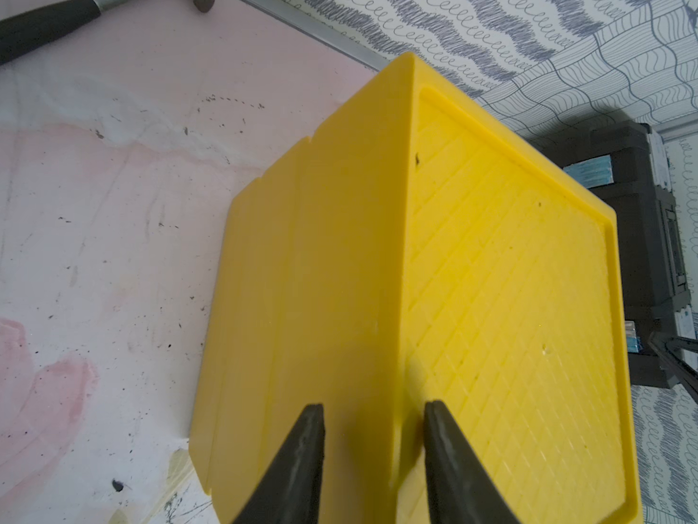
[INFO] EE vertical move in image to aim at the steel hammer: Up.
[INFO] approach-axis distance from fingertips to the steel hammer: 197 mm.
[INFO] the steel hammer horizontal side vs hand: Left.
